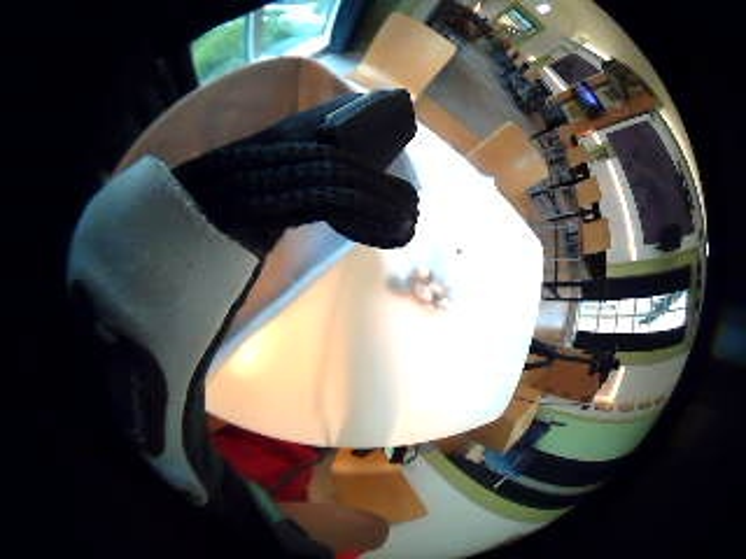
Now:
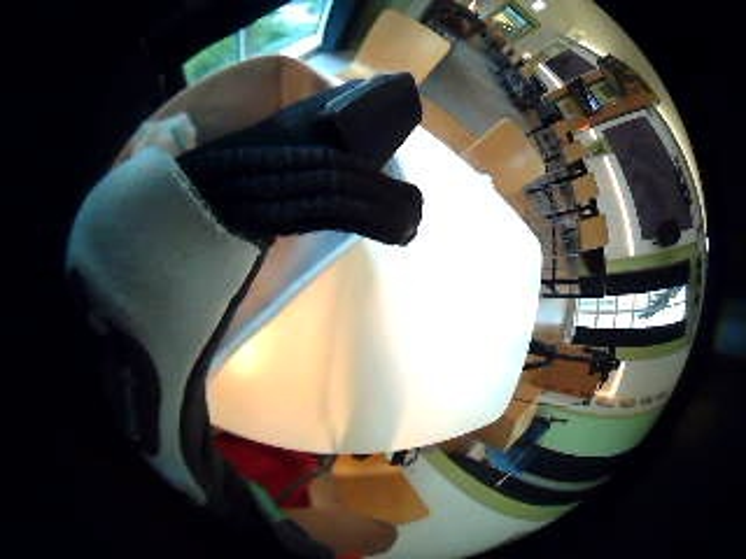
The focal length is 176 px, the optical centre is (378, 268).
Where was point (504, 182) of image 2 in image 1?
[507, 185]
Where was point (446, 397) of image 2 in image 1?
[448, 392]
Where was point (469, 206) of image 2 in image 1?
[473, 206]
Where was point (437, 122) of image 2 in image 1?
[441, 123]
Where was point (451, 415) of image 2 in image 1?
[452, 411]
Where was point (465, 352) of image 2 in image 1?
[466, 348]
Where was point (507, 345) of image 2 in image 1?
[507, 344]
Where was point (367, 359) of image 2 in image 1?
[372, 351]
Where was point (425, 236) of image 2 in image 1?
[430, 234]
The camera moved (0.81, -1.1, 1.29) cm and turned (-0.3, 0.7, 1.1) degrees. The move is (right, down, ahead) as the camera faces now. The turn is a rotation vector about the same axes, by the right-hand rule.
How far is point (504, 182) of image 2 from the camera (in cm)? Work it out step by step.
In image 1: (507, 185)
Lens distortion: too large to triangulate
Depth by eye ≈ 69.6 cm
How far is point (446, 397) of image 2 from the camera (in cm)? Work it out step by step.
In image 1: (448, 392)
Lens distortion: too large to triangulate
Depth by eye ≈ 33.1 cm
